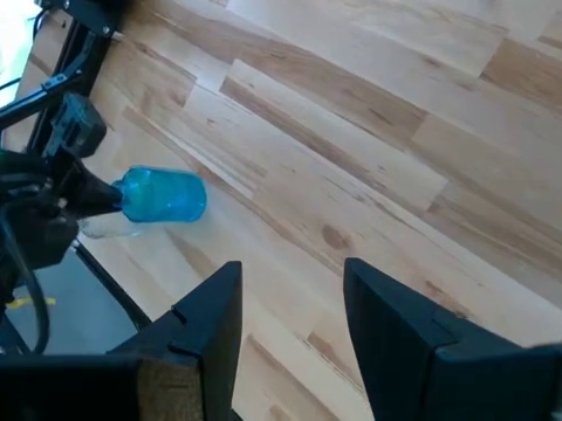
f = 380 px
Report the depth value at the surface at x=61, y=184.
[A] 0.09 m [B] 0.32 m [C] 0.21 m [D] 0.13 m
[B]
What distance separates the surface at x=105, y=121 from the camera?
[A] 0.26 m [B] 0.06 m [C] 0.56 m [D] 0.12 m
[C]
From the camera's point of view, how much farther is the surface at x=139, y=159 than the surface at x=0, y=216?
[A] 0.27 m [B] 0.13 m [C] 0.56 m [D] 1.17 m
[A]
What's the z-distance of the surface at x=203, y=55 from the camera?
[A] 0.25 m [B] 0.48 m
[B]
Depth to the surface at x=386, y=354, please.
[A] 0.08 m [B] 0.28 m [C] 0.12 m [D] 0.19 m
[A]
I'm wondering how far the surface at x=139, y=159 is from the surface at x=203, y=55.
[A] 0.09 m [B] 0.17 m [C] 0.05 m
[B]
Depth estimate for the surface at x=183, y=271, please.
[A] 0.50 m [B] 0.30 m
[A]
